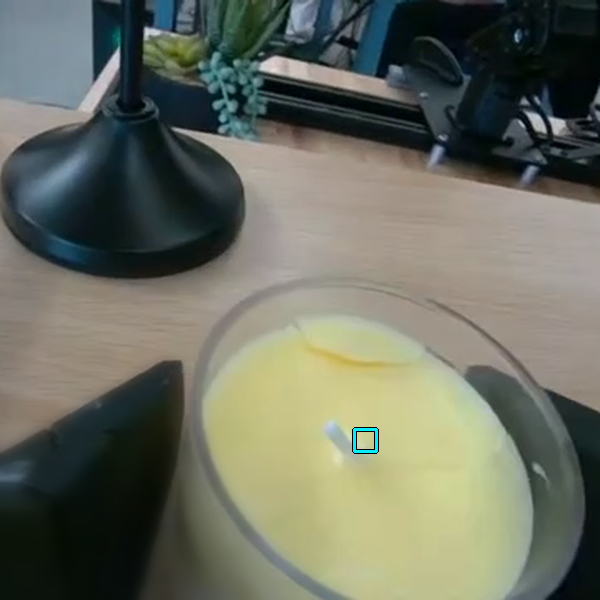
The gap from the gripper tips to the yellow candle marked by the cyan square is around 3.1 cm.
